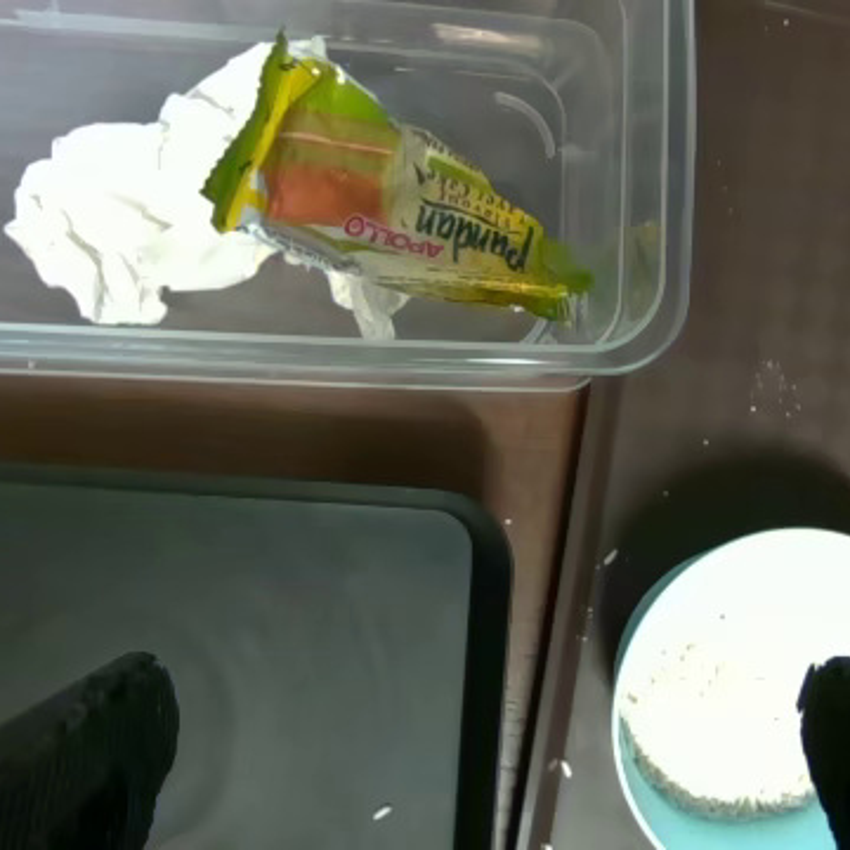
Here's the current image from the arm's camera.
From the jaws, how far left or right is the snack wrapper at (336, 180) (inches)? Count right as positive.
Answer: -1.7
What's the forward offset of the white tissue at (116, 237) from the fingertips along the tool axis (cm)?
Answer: 17.4
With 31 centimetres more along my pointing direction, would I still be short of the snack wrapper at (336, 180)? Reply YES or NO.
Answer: NO
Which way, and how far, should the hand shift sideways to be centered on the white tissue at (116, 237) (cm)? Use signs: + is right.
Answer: -11.8
